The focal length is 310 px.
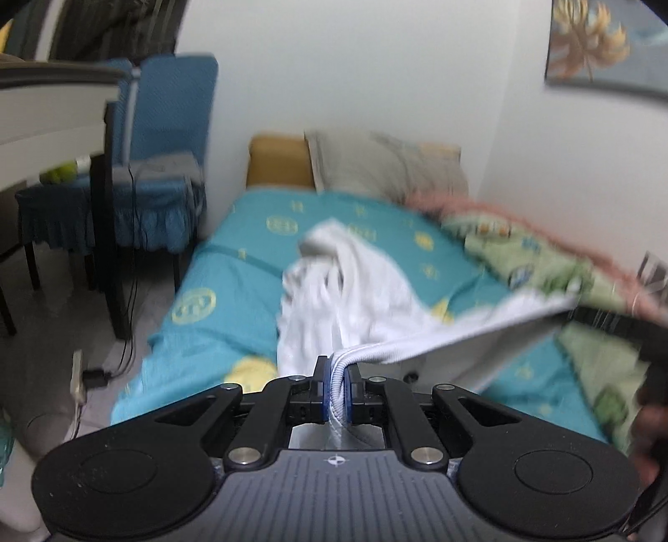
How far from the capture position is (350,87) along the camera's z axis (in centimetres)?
109.5

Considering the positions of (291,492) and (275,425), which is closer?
(291,492)

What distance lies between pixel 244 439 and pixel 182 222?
100.5cm

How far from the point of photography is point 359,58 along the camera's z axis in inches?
40.55

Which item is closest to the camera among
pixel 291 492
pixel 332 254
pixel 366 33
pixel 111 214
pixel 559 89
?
pixel 291 492

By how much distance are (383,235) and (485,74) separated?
110.8 cm

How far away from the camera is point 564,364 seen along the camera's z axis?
1.489 ft

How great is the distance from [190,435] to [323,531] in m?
0.040

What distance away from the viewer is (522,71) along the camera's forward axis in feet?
3.263

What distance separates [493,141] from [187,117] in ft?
4.640

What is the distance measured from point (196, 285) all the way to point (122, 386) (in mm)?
475

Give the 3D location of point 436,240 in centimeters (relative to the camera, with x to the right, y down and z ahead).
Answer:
(29.3, -15.1, 89.2)

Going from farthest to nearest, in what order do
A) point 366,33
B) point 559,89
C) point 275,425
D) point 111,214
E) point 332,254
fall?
1. point 366,33
2. point 559,89
3. point 111,214
4. point 332,254
5. point 275,425

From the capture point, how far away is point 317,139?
3.528 feet

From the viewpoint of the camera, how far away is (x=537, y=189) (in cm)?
102.1

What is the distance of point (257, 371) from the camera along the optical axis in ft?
1.024

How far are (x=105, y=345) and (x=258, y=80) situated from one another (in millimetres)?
1134

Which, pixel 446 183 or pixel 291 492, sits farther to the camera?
pixel 446 183

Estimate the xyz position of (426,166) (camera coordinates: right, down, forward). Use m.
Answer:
(0.345, -0.488, 1.125)

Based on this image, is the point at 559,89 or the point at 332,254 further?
the point at 559,89

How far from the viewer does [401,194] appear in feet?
3.655

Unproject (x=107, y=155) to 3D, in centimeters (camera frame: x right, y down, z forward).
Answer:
(-53.5, -31.3, 52.0)

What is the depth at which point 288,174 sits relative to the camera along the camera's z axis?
1.098m
